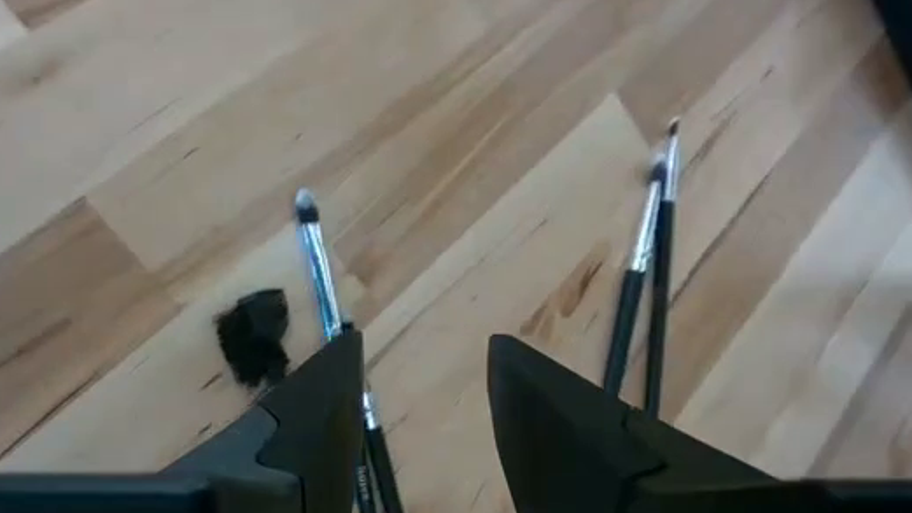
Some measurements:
the thin makeup brush at <666, 212> L-R distance from jaws	0.116 metres to the right
the thin makeup brush at <666, 212> offset from the gripper tips along pointing direction	0.149 metres
